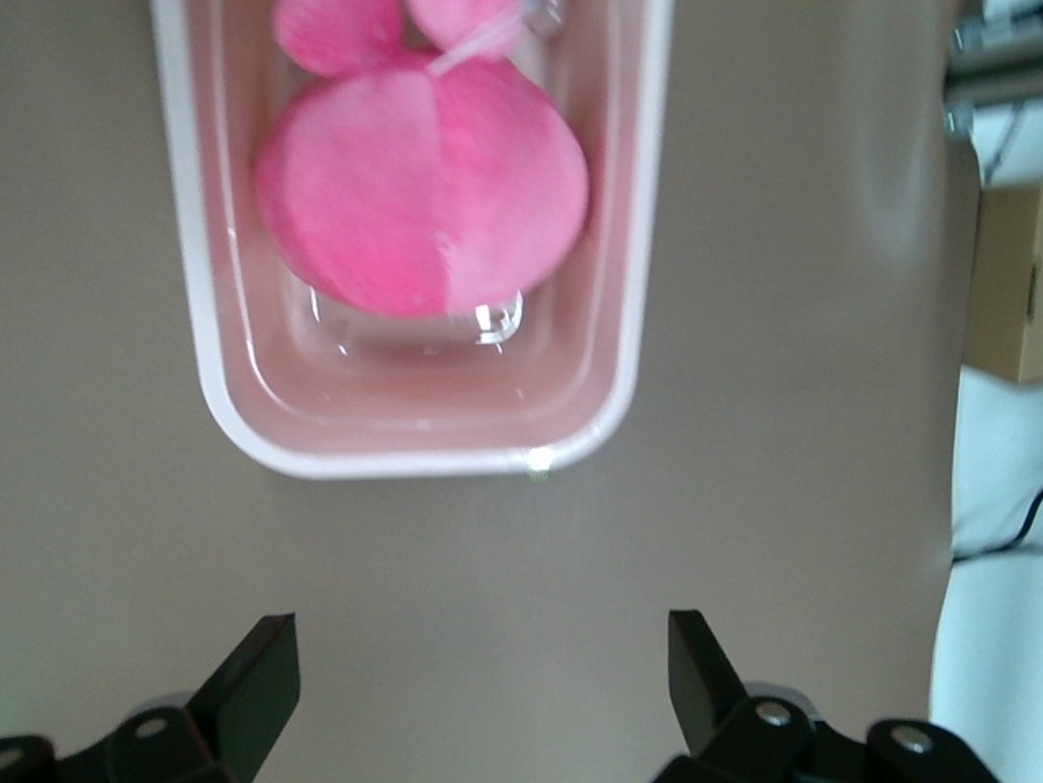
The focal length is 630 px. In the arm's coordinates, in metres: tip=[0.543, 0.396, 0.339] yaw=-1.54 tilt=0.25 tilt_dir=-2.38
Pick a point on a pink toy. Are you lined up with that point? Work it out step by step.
Pink toy: at (421, 194)
Spot straight below the gripper: (433, 348)
Gap right in the image ≈ -0.005 m
Gap up in the image ≈ 0.108 m
Image right, in the arm's axes = (cos(yaw), sin(yaw)) = (cos(-1.54), sin(-1.54)) = (0.031, -1.000)
Image up, in the arm's axes = (-sin(yaw), cos(yaw)) = (1.000, 0.031)
Move = gap right × image right + gap up × image up = -0.005 × (0.031, -1.000) + 0.108 × (1.000, 0.031) = (0.108, 0.008) m
Target = tip + move = (0.543, 0.396) + (0.108, 0.008) = (0.651, 0.404) m
Length of the move = √(0.108² + 0.008²) = 0.108 m
Lined up (within 0.02 m)? 0.108 ≥ 0.02, so no
